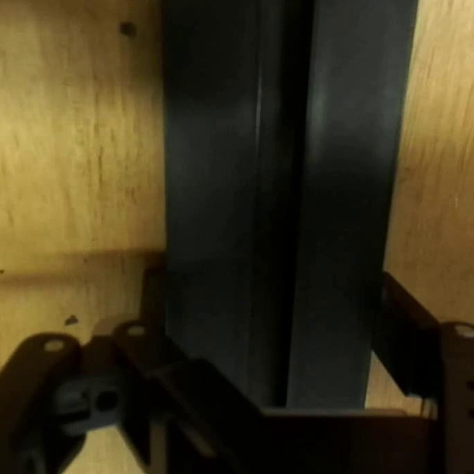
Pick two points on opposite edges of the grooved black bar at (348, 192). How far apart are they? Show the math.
Actual size ~ 2.4 cm
Edge pixels: (302, 189), (390, 195)
Size in pixels = sqrt((390 - 302)**2 + (195 - 189)**2) = 88 px
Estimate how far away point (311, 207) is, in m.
0.141
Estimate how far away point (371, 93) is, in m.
0.130
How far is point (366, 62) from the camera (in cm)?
12.7
